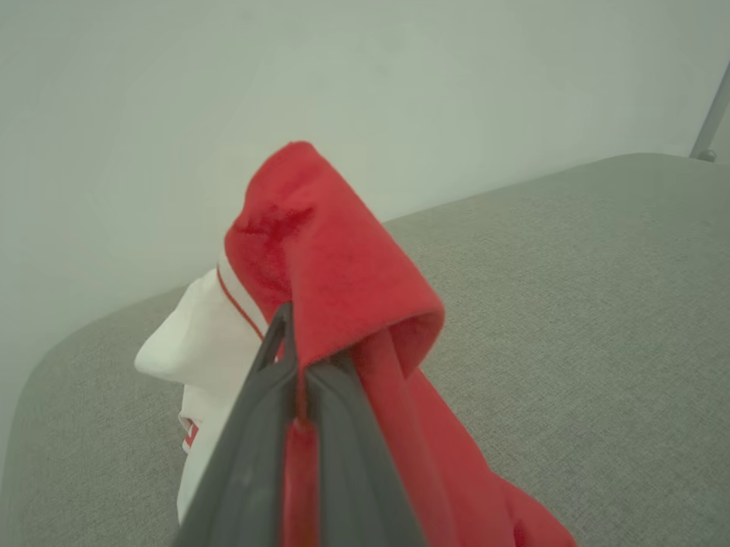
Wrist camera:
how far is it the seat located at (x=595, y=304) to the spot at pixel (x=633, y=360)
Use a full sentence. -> Measured in 3D, the distance from the seat located at (x=595, y=304) to the spot at pixel (x=633, y=360) is 5.0 cm.
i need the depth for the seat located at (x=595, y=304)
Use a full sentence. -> The distance between the lens and the seat located at (x=595, y=304) is 28.2 cm.
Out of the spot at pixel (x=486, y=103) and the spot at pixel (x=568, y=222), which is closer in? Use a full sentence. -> Out of the spot at pixel (x=486, y=103) and the spot at pixel (x=568, y=222), closest to the camera is the spot at pixel (x=568, y=222).
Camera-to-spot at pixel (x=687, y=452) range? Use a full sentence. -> Judging by eye, the spot at pixel (x=687, y=452) is 19.5 cm from the camera.
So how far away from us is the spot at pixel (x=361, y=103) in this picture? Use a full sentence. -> Seen from the camera, the spot at pixel (x=361, y=103) lies at a depth of 43.9 cm.
